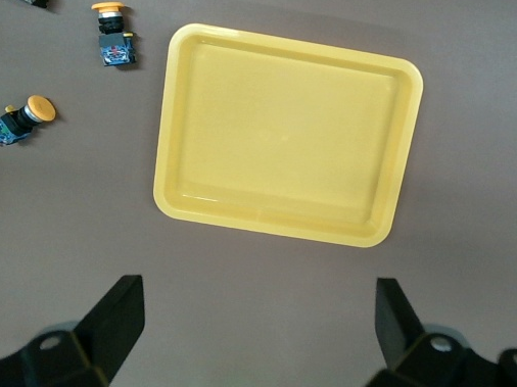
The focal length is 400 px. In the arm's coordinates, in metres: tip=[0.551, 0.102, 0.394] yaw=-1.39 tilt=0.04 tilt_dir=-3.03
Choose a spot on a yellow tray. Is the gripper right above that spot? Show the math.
Yellow tray: at (284, 136)
Where the gripper would land: (281, 141)
Error right in the image ~ 0.004 m
Error up in the image ~ 0.006 m
Image right, in the arm's axes = (cos(yaw), sin(yaw)) = (cos(-1.39), sin(-1.39)) = (0.180, -0.984)
Image up, in the arm's axes = (-sin(yaw), cos(yaw)) = (0.984, 0.180)
Move = error right * image right + error up * image up = 0.004 * (0.180, -0.984) + 0.006 * (0.984, 0.180) = (0.007, -0.003) m
Target = tip + move = (0.551, 0.102) + (0.007, -0.003) = (0.558, 0.099) m
Length of the move = sqrt(0.007**2 + (-0.003)**2) = 0.008 m
Lined up (within 0.02 m)? 0.008 < 0.02, so yes
